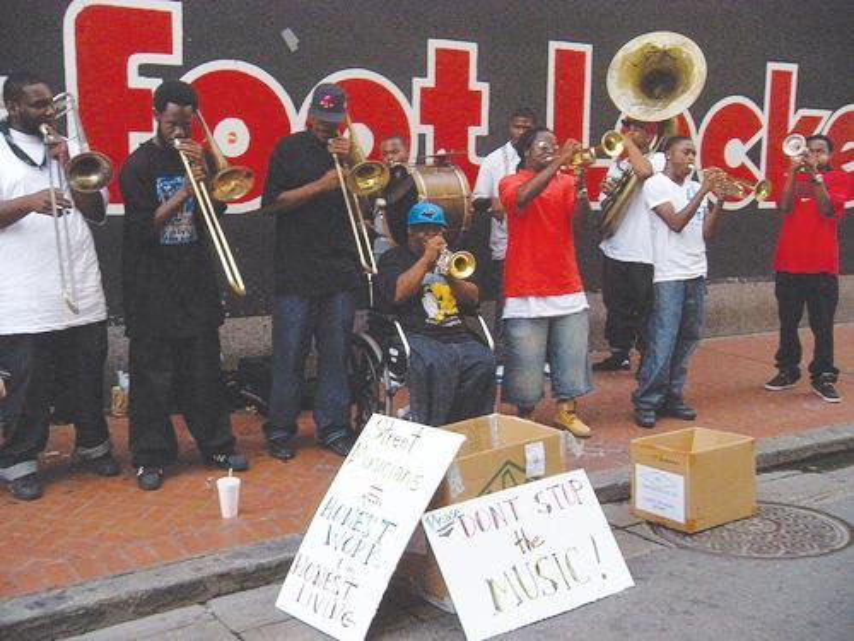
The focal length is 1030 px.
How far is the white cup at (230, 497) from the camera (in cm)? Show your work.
Opposite edges: (228, 475), (228, 519)
True span ≈ 19.7 cm
Span in the image = 519 − 475 = 44 px
Distance from the camera = focal length × true span / span in the image = 1030 × 19.7 / 44 = 461.2 cm
